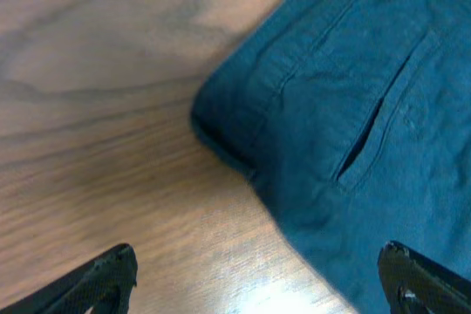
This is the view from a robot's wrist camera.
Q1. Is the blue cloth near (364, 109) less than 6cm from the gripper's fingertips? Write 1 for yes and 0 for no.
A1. 0

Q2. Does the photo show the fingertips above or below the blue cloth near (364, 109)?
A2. below

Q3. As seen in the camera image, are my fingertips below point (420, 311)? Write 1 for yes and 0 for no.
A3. 0

